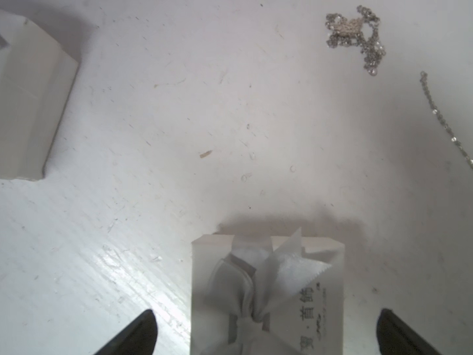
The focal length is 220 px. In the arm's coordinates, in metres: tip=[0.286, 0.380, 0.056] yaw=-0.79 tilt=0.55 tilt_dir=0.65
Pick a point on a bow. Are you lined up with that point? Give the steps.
Bow: pixel (230, 288)
Where the gripper would land: (267, 315)
Offset right in the picture ~ -0.016 m
Offset up in the picture ~ 0.011 m
Picture right, in the arm's axes = (cos(yaw), sin(yaw)) = (cos(-0.79), sin(-0.79)) = (0.704, -0.710)
Picture up, in the arm's axes = (-sin(yaw), cos(yaw)) = (0.710, 0.704)
Move = offset right * picture right + offset up * picture up = -0.016 * (0.704, -0.710) + 0.011 * (0.710, 0.704) = (-0.003, 0.019) m
Goal = tip + move = (0.286, 0.380) + (-0.003, 0.019) = (0.283, 0.399) m
Length of the move = sqrt((-0.003)**2 + 0.019**2) = 0.019 m
Lined up (within 0.02 m)? 0.019 < 0.02, so yes
